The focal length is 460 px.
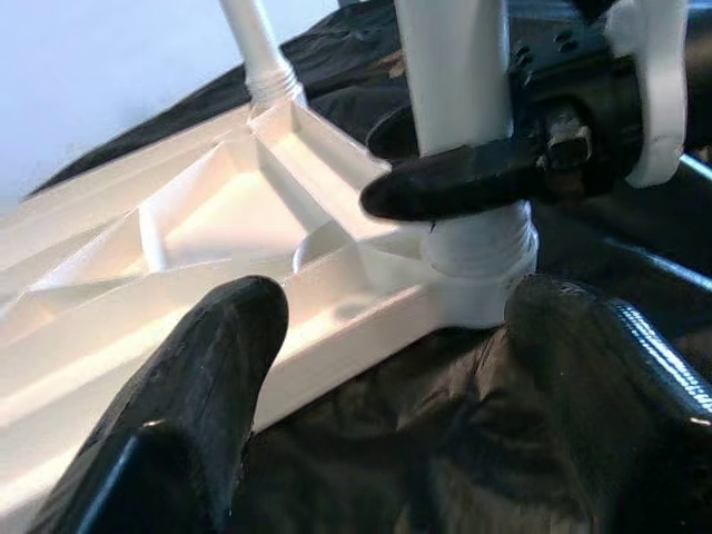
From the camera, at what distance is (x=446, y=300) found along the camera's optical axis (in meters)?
0.22

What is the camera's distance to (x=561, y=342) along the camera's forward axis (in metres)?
0.08

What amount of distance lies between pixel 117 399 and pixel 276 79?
0.43m

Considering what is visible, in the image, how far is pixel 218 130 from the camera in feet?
1.39

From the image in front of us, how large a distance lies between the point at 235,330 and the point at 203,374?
0.044ft

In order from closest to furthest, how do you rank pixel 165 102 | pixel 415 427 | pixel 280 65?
1. pixel 415 427
2. pixel 280 65
3. pixel 165 102

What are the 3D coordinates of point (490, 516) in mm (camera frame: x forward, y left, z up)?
(155, -44, -86)

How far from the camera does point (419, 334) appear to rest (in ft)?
0.73

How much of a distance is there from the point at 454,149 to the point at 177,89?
2.044 ft

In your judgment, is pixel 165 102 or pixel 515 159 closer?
pixel 515 159

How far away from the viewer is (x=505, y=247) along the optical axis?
205 mm

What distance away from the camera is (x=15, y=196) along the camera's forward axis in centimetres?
55.2

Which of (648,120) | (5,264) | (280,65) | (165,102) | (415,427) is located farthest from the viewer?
(165,102)

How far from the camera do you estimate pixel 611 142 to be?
144 mm

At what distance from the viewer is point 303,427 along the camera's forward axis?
8.04 inches

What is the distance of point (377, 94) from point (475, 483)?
37.6 centimetres

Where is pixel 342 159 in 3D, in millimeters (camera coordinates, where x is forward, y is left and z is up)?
(335, 14, 78)

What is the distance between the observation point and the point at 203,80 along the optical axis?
69.3cm

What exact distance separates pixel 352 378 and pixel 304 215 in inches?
5.52

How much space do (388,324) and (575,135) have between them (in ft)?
0.38

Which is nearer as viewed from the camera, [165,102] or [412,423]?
[412,423]

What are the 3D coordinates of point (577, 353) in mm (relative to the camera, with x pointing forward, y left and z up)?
(74, -35, -14)

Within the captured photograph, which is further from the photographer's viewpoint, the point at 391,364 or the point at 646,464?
the point at 391,364
